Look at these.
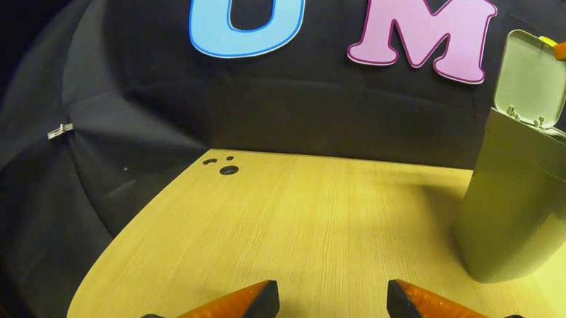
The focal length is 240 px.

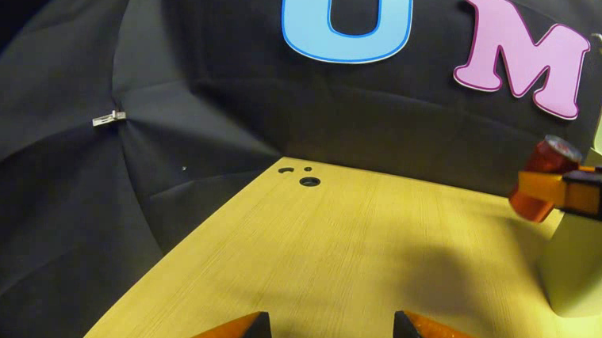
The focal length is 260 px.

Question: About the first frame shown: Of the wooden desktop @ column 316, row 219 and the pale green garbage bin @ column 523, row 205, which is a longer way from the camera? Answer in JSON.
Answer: {"value": "wooden desktop"}

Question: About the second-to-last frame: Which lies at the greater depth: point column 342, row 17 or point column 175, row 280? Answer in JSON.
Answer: {"value": "point column 342, row 17"}

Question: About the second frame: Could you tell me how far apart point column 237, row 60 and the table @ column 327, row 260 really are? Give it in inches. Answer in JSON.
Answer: {"value_in": 22.8}

